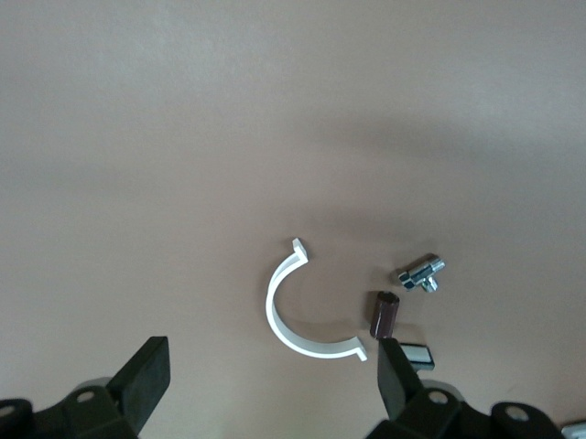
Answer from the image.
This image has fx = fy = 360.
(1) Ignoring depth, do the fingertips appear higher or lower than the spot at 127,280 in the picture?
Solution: lower
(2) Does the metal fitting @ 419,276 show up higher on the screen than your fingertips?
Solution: yes
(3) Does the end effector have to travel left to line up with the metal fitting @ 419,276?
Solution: no
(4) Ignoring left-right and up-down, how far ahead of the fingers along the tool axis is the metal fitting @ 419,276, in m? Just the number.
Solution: 0.28
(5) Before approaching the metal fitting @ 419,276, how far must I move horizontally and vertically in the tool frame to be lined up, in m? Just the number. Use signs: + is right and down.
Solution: 0.17, 0.03
